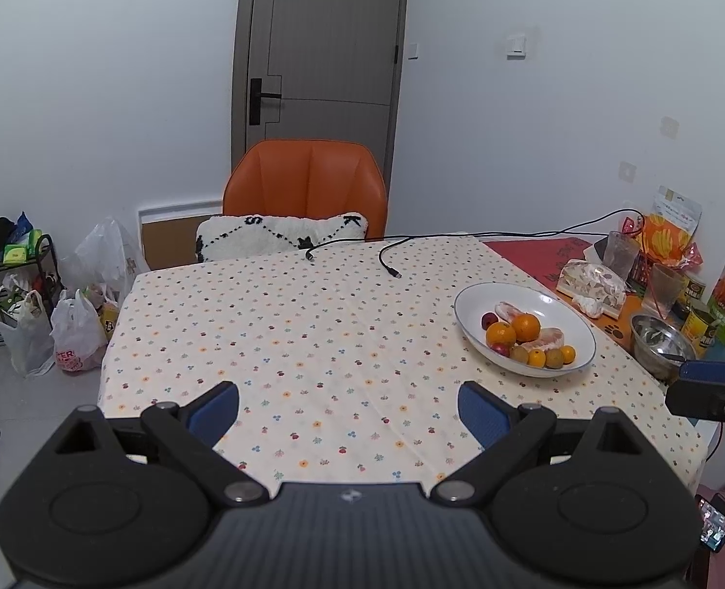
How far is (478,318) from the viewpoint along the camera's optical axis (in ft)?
1.617

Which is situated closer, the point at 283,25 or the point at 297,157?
the point at 297,157

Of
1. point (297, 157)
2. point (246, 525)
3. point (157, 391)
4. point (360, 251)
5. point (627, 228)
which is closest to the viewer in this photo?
point (246, 525)

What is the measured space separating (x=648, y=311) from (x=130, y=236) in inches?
77.98

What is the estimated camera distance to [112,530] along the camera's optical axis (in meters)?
0.039

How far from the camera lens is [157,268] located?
158.7cm

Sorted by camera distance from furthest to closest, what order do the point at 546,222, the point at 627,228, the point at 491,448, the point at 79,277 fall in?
the point at 79,277, the point at 546,222, the point at 627,228, the point at 491,448

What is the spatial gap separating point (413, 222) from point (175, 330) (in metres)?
1.602

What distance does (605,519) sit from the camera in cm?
4.3

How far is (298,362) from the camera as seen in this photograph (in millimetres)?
400

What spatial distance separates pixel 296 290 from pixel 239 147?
135.7 centimetres

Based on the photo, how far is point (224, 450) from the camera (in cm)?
28.2

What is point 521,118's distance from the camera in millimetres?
1116

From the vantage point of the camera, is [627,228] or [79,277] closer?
[627,228]

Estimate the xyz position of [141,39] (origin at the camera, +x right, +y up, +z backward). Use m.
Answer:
(-0.995, 1.177, -1.102)

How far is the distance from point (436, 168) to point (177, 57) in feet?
4.428

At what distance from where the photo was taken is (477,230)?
4.764 ft

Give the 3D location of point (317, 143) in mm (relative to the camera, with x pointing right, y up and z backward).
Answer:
(-139, 471, -1057)

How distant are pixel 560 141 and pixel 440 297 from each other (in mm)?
861

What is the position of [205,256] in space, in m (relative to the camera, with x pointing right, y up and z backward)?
(-0.418, 0.104, -0.901)

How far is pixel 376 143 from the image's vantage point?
6.198ft

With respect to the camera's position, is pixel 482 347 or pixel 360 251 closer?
pixel 482 347

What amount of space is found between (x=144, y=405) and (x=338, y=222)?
0.769m
